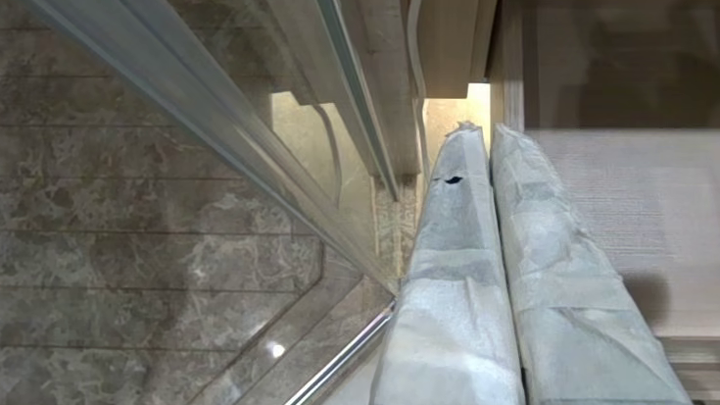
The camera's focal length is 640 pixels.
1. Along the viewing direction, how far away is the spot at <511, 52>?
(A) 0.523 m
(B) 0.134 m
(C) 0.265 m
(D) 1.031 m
(A) 0.523 m
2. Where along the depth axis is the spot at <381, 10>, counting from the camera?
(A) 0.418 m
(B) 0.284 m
(A) 0.418 m
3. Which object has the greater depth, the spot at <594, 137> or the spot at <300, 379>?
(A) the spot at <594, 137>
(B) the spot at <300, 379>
(B) the spot at <300, 379>
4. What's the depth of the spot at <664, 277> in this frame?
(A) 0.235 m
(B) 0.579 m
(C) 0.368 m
(B) 0.579 m
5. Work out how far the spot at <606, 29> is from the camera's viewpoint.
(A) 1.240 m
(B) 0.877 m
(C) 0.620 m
(C) 0.620 m
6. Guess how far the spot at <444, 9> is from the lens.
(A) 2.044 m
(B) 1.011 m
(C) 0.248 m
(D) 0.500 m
(D) 0.500 m
